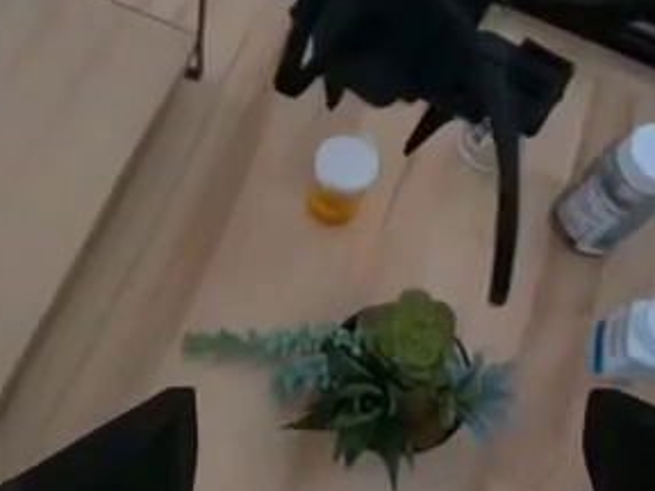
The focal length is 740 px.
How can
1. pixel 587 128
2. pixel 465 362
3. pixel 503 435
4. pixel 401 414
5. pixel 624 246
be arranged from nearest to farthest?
pixel 401 414 → pixel 465 362 → pixel 503 435 → pixel 624 246 → pixel 587 128

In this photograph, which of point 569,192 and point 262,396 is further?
point 569,192

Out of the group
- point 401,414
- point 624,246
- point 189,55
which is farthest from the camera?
point 624,246

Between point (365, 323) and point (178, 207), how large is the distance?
182 millimetres

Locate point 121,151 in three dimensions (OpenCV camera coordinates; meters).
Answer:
(-0.146, -0.066, 0.532)

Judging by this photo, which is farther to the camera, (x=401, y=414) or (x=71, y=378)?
(x=71, y=378)

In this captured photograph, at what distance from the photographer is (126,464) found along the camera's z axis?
7.7cm

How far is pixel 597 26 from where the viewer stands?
71.4 cm

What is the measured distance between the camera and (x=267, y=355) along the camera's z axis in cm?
53.0

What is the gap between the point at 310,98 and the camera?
63.5 cm

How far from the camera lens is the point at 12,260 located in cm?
48.4

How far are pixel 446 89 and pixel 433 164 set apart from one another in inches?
9.80

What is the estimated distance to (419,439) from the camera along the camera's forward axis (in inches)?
17.46

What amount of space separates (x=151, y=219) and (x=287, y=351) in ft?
0.48

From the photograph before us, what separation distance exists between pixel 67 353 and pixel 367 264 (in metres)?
0.23

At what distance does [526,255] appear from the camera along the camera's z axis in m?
0.61

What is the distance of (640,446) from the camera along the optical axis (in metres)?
0.09

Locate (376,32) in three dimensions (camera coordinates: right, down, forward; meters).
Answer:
(0.022, -0.096, 0.342)

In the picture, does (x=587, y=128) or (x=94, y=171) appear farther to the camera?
(x=587, y=128)

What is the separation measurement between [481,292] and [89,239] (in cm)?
29.9

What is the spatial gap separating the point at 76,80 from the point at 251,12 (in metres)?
0.18

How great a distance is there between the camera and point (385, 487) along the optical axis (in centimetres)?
50.9

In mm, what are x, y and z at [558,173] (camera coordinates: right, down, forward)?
(203, -62, 649)
